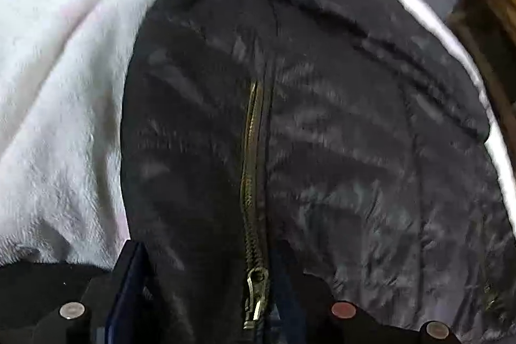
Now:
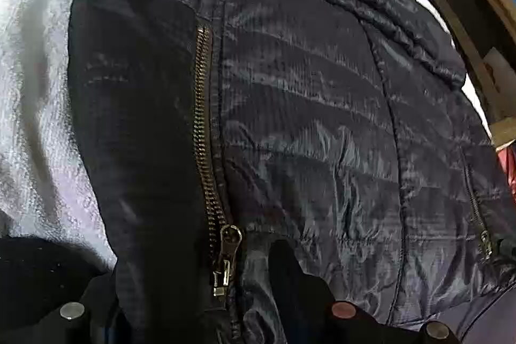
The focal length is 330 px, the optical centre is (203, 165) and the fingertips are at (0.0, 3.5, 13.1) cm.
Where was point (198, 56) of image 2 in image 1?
[250, 111]
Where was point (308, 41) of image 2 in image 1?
[348, 98]
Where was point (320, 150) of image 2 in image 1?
[353, 202]
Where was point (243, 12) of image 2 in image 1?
[292, 70]
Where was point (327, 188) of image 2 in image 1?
[357, 238]
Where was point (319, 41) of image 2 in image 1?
[358, 98]
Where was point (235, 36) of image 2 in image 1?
[283, 93]
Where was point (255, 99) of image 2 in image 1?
[297, 154]
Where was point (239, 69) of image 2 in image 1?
[285, 125]
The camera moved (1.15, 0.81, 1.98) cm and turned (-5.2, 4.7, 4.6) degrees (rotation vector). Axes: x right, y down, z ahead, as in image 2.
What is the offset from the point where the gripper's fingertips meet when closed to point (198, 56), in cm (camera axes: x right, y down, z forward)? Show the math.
Match in image 1: (250, 111)
Lens distortion: too large to triangulate
Depth ≈ 16.2 cm
Right of the camera ≈ -0.3 cm
Down from the camera ≈ -5.5 cm
Offset = (right, down, depth) - fingertips = (-0.3, -5.5, 16.2) - (0.0, 3.5, 13.1) = (-0.3, -9.0, 3.1) cm
Would closing now pinch that exact spot? no
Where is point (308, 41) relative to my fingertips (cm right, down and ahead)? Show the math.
Match in image 1: (348, 98)
Lens distortion: too large to triangulate
Depth ≈ 21.0 cm
Right of the camera ≈ 7.3 cm
Down from the camera ≈ -8.6 cm
Offset = (right, down, depth) - fingertips = (7.3, -8.6, 21.0) - (0.0, 3.5, 13.1) = (7.3, -12.1, 7.9) cm
Would closing now pinch that exact spot? no
